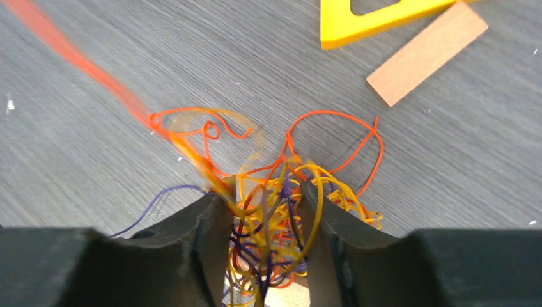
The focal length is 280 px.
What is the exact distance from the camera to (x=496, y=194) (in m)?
0.177

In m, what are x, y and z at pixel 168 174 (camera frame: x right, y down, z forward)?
(-0.088, 0.017, 0.232)

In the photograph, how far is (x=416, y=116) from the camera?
18.9 centimetres

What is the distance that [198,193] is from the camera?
0.738 ft

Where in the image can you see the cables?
(282, 192)

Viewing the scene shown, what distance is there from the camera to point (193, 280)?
2.62 inches

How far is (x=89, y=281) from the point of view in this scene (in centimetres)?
3.4

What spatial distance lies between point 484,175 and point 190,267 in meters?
0.196

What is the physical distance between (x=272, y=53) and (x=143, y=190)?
6.20 inches

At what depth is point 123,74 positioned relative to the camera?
0.245m

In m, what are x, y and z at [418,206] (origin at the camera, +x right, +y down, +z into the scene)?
(0.099, 0.035, 0.188)

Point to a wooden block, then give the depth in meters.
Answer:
(426,52), 0.177 meters

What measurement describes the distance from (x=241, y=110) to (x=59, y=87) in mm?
187

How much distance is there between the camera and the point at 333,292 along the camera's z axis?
66 millimetres

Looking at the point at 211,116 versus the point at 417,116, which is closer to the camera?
the point at 417,116

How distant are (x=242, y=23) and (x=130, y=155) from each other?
0.148 metres

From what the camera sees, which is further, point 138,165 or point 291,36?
point 138,165

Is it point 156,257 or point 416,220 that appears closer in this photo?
point 156,257

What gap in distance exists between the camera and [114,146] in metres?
0.245
